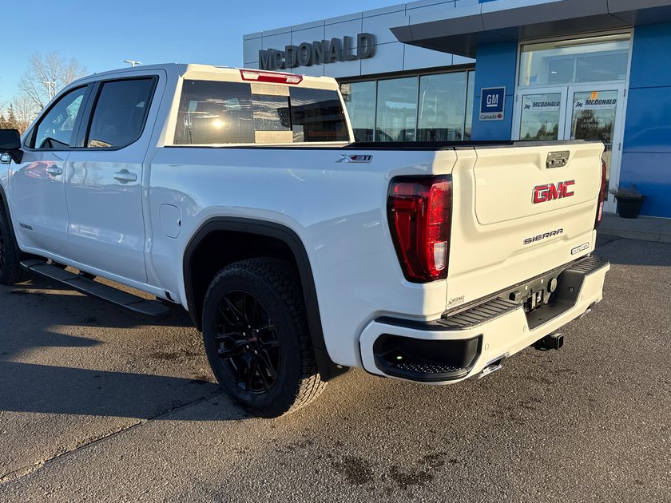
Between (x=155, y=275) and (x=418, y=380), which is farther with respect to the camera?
(x=155, y=275)

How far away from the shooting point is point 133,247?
3936 mm

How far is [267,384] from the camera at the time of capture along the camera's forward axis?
3.26m

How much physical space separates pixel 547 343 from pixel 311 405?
4.65 ft

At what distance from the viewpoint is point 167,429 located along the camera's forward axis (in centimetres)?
316

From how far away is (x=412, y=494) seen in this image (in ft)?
8.79

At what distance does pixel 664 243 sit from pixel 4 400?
8.87 m

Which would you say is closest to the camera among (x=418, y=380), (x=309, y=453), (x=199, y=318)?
(x=418, y=380)

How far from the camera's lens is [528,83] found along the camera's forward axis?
1265cm

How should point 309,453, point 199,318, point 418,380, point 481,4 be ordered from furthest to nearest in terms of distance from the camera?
point 481,4 > point 199,318 > point 309,453 > point 418,380

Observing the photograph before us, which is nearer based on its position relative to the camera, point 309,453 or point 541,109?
point 309,453

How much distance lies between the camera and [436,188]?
7.84 feet

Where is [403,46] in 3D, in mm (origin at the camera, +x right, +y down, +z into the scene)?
(1985, -5978, 16894)

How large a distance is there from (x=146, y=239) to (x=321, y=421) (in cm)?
166

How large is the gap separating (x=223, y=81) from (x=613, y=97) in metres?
9.70

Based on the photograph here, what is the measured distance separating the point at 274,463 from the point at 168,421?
2.46 ft

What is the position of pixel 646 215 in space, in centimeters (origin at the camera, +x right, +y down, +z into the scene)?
(589, -69, 1125)

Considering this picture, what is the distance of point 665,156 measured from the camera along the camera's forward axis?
1089 centimetres

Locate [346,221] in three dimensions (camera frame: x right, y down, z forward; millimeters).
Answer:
(47, -135, 2606)

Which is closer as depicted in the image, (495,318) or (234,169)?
(495,318)

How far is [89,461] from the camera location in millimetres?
2839

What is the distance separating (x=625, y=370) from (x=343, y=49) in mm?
15891

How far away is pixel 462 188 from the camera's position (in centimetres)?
249
